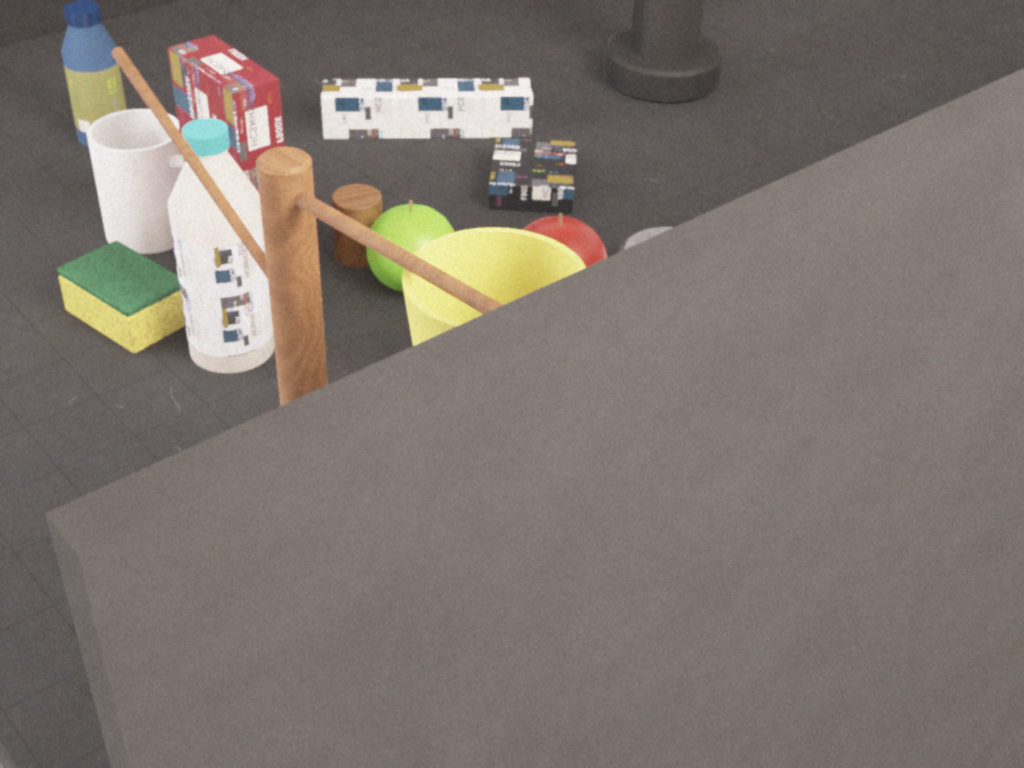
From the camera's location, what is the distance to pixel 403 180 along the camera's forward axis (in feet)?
3.997

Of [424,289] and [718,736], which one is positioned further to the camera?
[718,736]

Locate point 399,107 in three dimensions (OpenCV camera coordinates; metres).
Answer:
(-0.106, -0.260, 1.260)

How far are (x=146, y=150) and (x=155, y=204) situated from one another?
1.94 inches

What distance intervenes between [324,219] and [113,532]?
10.59 inches

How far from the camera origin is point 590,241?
3.360 ft

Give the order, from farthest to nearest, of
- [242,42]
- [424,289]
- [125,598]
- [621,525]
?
[242,42] > [424,289] > [621,525] > [125,598]

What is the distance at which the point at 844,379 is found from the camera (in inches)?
23.56

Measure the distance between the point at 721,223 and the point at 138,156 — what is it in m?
0.686

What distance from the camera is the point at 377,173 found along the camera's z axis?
1.227 meters

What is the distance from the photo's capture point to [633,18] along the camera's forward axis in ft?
4.442

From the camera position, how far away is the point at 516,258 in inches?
23.55

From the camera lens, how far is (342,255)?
1.101 metres

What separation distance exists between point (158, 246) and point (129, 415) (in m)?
0.213

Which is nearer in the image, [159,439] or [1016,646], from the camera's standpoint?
[159,439]

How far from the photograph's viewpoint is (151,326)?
100.3cm

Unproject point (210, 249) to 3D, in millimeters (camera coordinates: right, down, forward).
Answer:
(-207, -93, 922)
